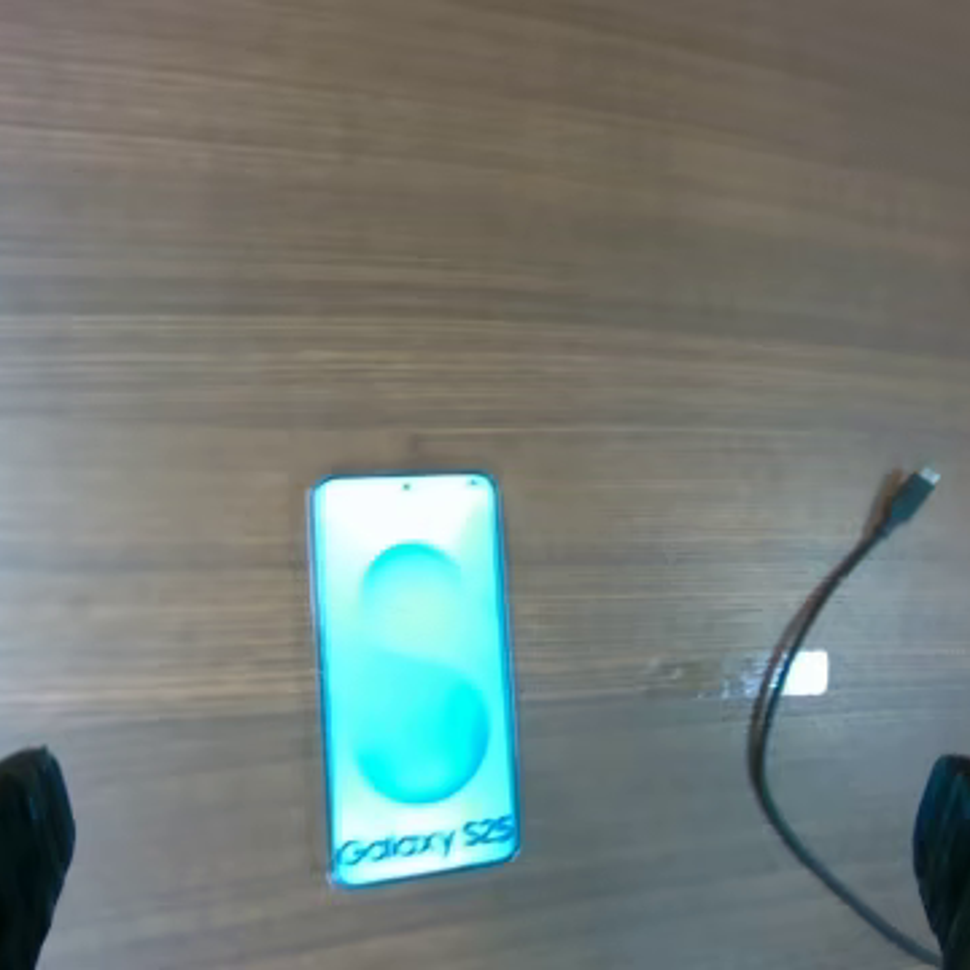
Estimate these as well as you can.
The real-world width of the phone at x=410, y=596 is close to seven centimetres.
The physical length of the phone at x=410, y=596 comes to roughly fourteen centimetres.
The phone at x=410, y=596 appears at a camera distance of thirty-two centimetres.
